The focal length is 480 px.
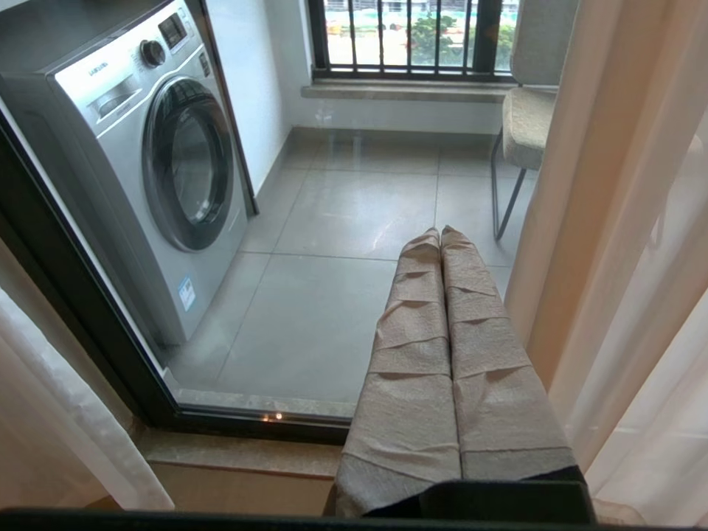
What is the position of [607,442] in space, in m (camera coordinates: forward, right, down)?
(0.779, 0.444, 0.310)

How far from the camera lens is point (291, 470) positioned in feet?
3.722

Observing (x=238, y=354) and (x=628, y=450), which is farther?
(x=238, y=354)

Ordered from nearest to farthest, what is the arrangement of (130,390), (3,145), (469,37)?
(3,145), (130,390), (469,37)

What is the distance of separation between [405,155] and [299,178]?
17.23 inches

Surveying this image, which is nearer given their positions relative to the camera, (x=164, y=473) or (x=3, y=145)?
(x=3, y=145)

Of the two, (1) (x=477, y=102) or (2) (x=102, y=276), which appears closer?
(2) (x=102, y=276)

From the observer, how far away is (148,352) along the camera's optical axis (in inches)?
43.16

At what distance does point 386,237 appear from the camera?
1.639m

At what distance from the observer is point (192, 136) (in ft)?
4.247

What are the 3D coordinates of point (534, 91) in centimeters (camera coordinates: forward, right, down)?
(151.5, 59.9, -57.4)

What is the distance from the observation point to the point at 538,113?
1406 millimetres

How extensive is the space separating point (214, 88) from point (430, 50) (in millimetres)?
883

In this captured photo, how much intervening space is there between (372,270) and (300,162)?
666 mm

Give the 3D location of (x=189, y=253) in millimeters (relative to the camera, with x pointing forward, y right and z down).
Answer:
(1336, -442, -31)

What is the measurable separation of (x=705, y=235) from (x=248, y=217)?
146.6 cm

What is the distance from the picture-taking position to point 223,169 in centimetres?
146.8

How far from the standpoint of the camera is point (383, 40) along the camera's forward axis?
1.821 meters

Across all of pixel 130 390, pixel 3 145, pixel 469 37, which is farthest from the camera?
pixel 469 37

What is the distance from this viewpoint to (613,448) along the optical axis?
797 mm

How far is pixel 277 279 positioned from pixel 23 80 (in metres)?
0.841

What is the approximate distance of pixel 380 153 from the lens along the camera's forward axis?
1.950 metres

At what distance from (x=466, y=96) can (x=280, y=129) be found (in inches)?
29.29
